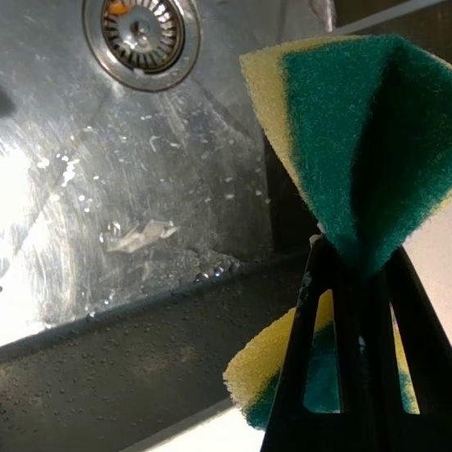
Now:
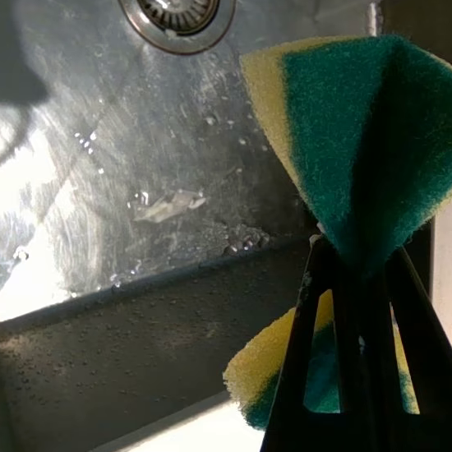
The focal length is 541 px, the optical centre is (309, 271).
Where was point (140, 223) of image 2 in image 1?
[113, 254]
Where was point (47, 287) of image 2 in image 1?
[22, 319]
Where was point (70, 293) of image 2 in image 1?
[45, 324]
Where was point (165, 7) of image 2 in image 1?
[133, 48]
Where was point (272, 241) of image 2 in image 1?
[242, 266]
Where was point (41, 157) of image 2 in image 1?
[14, 193]
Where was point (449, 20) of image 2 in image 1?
hidden
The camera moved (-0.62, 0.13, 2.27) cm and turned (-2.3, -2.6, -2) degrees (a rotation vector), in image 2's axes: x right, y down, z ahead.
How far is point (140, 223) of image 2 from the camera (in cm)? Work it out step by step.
Match in image 1: (113, 254)
Lens distortion: small
Corrected for the turn = (113, 254) rotated by (2.3, 2.6, 2) degrees = (141, 226)
Parallax in y = 226 − 223 = 3 px, too small to triangulate
Estimated depth ≈ 51.1 cm
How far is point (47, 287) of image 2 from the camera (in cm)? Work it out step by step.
Match in image 1: (22, 319)
Lens distortion: small
Corrected for the turn = (22, 319) rotated by (2.3, 2.6, 2) degrees = (52, 287)
Parallax in x = 52 − 47 = 5 px, too small to triangulate
Estimated depth ≈ 47.2 cm
